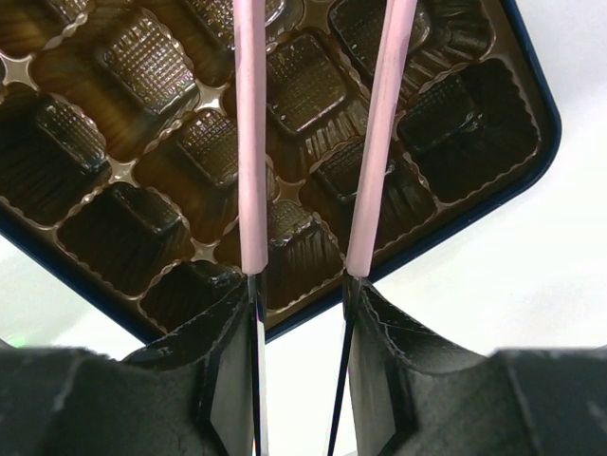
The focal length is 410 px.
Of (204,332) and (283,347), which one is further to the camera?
(283,347)

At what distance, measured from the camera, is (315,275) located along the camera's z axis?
0.181m

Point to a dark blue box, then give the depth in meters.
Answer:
(112, 233), 0.184 meters

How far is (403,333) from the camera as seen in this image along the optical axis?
8.6 centimetres

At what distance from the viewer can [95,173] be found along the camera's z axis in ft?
0.609

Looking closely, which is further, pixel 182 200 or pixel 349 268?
pixel 182 200

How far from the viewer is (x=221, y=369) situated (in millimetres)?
72

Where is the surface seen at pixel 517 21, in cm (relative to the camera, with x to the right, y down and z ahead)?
(6.5, -6.3, 12.3)

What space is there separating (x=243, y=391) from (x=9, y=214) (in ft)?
0.382

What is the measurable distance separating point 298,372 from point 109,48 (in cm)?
21.3

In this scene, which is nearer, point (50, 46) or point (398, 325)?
point (398, 325)

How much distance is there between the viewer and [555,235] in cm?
22.7

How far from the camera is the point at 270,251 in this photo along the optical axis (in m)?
0.214

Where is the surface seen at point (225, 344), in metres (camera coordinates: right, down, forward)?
(-0.015, 0.023, 0.080)

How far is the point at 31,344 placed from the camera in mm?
252

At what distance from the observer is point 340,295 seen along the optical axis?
171mm

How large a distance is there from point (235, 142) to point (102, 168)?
0.201 ft

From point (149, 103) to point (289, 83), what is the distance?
0.061 meters
